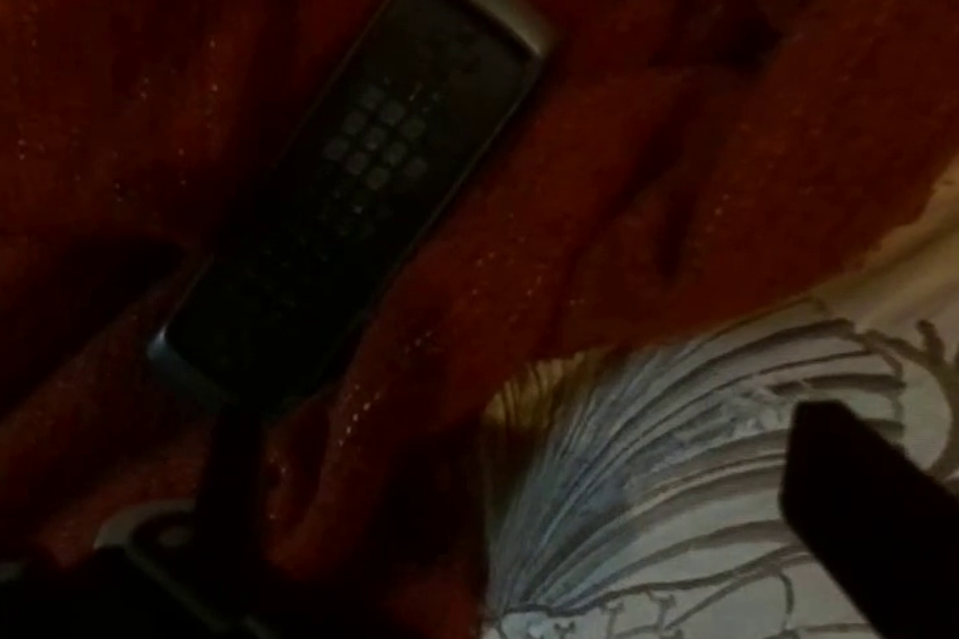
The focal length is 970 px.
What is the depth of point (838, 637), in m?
0.203
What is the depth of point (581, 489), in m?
0.268
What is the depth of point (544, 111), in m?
0.272
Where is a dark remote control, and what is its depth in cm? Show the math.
Position in the image: (412, 111)
Edge pixels: (288, 147), (418, 239)
Size in pixels = √((418 − 288)² + (239 − 147)²) = 159 px
True size ≈ 4.7 cm
Distance from the camera = focal length × true size ÷ size in pixels = 970 × 4.7 ÷ 159 = 28.7 cm
